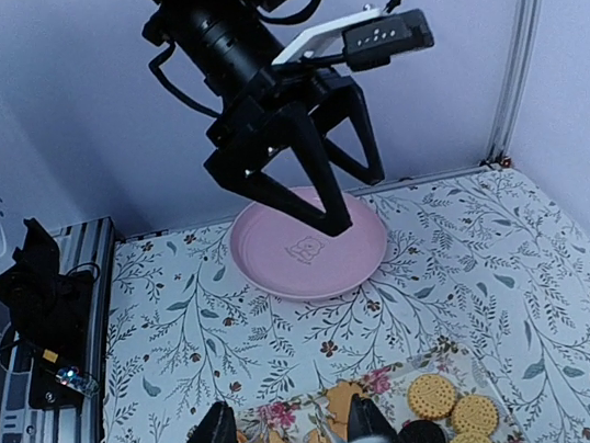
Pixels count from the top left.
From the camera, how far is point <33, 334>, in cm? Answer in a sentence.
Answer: The depth is 32 cm.
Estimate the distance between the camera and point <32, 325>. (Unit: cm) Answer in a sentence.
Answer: Its depth is about 31 cm.
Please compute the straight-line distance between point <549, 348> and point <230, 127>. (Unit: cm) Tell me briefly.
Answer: About 41 cm apart.
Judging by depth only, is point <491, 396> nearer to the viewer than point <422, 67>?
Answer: yes
